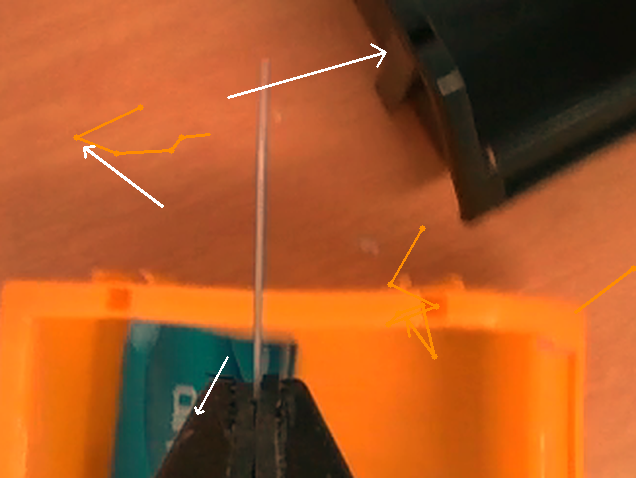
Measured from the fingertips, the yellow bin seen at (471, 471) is 206 millimetres away.
